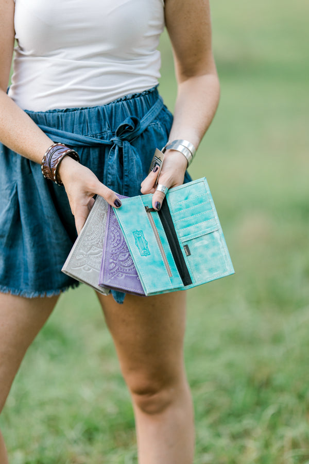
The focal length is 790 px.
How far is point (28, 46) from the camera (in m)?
1.56
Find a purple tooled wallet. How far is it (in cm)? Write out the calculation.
Pixel: (117, 260)
Endpoints: (108, 207), (124, 291)
Span in the image = √((124 − 108)² + (291 − 207)²) = 86 px
Actual span ≈ 16.3 cm
Depth = focal length × actual span ÷ span in the image = 790 × 16.3 ÷ 86 = 149.7 cm
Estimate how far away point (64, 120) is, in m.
1.58
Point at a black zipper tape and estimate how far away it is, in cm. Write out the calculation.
Pixel: (174, 243)
Endpoints: (162, 203), (188, 284)
Span in the image = √((188 − 162)² + (284 − 203)²) = 85 px
Actual span ≈ 16.9 cm
Depth = focal length × actual span ÷ span in the image = 790 × 16.9 ÷ 85 = 157.1 cm
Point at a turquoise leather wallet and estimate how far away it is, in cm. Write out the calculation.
Pixel: (175, 239)
Endpoints: (132, 197), (218, 278)
Span in the image = √((218 − 132)² + (278 − 197)²) = 118 px
Actual span ≈ 23.3 cm
Depth = focal length × actual span ÷ span in the image = 790 × 23.3 ÷ 118 = 156.0 cm
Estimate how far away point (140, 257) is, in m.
1.51
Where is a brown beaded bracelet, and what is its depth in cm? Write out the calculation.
Pixel: (55, 161)
Endpoints: (45, 177), (65, 145)
Span in the image = √((65 − 45)² + (177 − 145)²) = 38 px
Actual span ≈ 7.2 cm
Depth = focal length × actual span ÷ span in the image = 790 × 7.2 ÷ 38 = 149.7 cm
